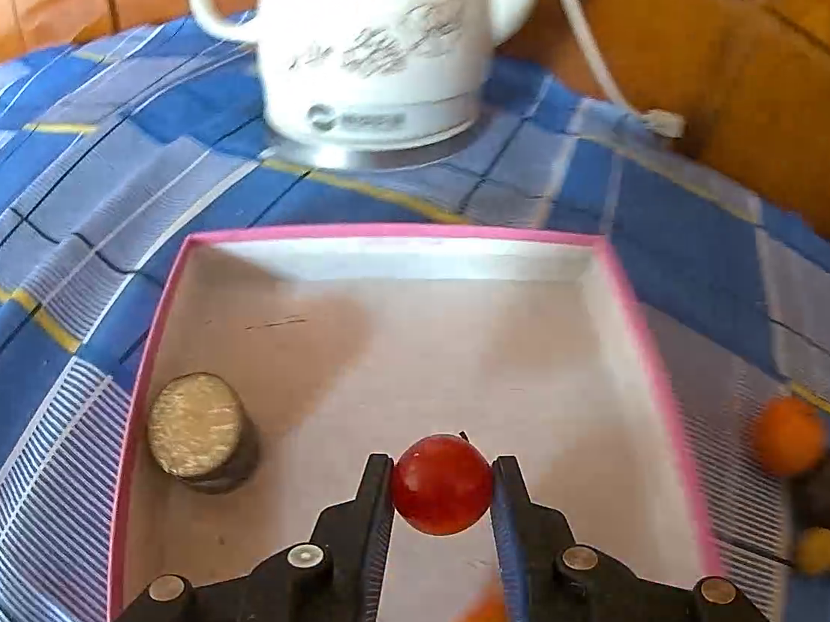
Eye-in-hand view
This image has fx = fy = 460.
- The gripper is over the white floral kettle and must go to the dark round fruit @ x=820, y=486. Which way across the image should it move, right or left?
- right
- With x counting up from the image's left edge, would assigning the dark round fruit @ x=820, y=486's x to the white floral kettle by mistake give an x that is too small or too large?
- too large
- Would the white floral kettle need a longer hook than the cherry tomato @ x=441, y=489 to pull it in to the camera?
- yes
